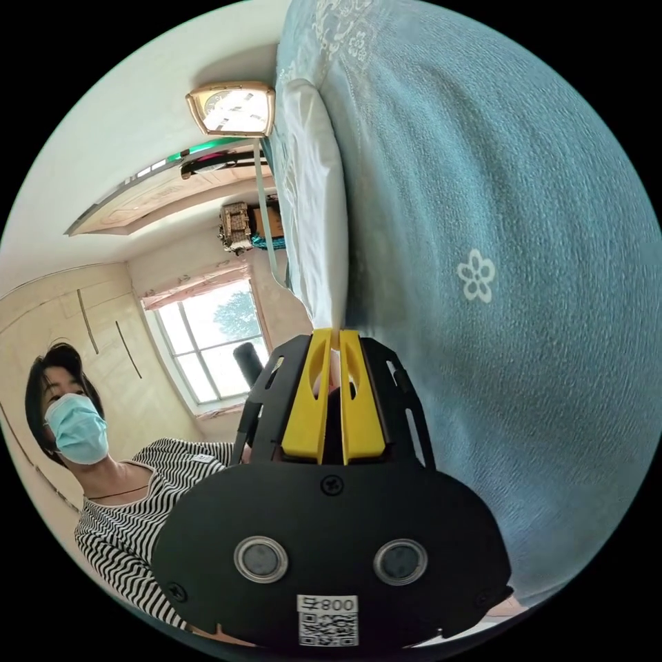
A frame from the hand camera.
Q1. Is distance camera to the surface at column 232, row 269 smaller than 4.9 m?
A1. yes

Q2. Is distance camera to the surface at column 207, row 390 smaller than 1.6 m?
A2. no

Q3. Is distance camera to the surface at column 421, row 327 smaller than 0.07 m?
A3. no

Q4. Is distance camera to the surface at column 232, row 192 smaller than 1 m?
A4. no

Q5. Is distance camera to the surface at column 264, row 482 smaller than 0.023 m?
A5. no

Q6. Is distance camera to the surface at column 183, row 245 smaller than 4 m?
A6. yes

Q7. I'm checking: the surface at column 230, row 327 further than 6 m from the camera?
A7. no

Q8. How far would I have to move to get from the surface at column 183, row 245 to the surface at column 232, row 192 in a straight line?
A8. 1.67 m

